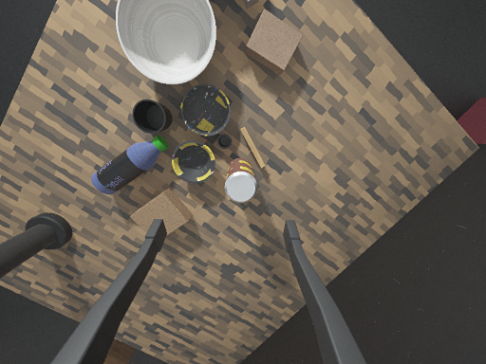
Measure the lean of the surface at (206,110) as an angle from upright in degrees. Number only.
90
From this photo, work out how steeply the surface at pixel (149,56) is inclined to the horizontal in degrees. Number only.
50
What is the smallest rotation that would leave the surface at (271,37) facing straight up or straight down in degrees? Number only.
0
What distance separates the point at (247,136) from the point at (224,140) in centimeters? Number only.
5.3
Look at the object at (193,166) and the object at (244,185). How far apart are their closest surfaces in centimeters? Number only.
2.7
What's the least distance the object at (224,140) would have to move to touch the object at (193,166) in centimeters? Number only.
2.1
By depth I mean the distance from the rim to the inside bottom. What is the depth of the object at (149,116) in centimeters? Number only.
4.4
